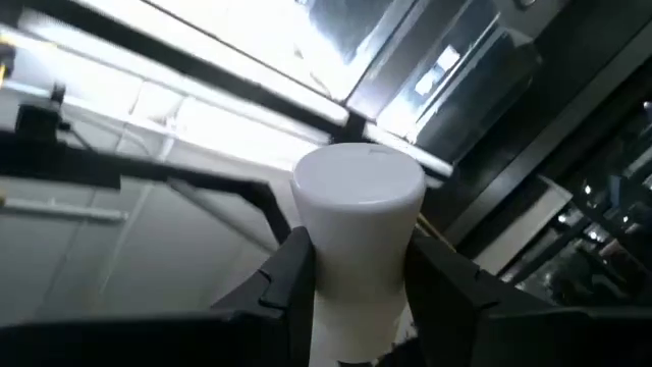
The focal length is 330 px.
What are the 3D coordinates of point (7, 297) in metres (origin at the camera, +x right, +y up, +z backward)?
(-1.594, -0.555, -1.606)

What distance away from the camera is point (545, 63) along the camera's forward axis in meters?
2.093

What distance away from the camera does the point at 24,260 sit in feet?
5.172

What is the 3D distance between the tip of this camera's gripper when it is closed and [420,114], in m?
2.028

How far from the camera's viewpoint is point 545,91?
6.967ft

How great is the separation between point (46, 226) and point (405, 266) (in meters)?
2.032

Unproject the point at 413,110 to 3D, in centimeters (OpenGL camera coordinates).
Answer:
(48.9, 44.2, -198.1)

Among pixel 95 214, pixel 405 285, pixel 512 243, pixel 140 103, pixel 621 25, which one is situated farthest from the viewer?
pixel 512 243

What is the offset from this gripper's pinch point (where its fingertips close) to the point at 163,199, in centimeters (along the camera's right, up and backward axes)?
(-94.3, -6.6, -170.5)

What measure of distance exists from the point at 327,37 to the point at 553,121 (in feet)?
5.352

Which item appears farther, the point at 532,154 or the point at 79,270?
the point at 532,154

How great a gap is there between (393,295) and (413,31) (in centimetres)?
179.7

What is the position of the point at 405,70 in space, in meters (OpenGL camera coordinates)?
(0.394, 0.601, -1.748)

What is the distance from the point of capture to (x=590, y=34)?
1.938 metres

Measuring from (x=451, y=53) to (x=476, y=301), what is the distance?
6.743 ft

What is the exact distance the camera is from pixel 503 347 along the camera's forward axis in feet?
0.176

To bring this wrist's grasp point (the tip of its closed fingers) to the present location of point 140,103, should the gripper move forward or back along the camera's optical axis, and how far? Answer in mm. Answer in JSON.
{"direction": "forward", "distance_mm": 1270}

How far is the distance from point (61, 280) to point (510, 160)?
9.334ft

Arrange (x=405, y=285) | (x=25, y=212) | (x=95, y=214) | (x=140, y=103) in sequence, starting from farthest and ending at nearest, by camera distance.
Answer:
(x=95, y=214)
(x=25, y=212)
(x=140, y=103)
(x=405, y=285)

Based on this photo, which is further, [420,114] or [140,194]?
[420,114]

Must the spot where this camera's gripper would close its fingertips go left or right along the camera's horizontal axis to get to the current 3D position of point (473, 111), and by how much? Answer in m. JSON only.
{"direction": "right", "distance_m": 0.906}

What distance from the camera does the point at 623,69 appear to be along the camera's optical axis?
1.906 m

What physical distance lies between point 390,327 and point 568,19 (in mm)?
2582

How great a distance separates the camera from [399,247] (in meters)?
0.091

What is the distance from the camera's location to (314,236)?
9.1cm

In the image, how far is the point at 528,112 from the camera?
220.5 cm

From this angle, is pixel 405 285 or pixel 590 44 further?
pixel 590 44
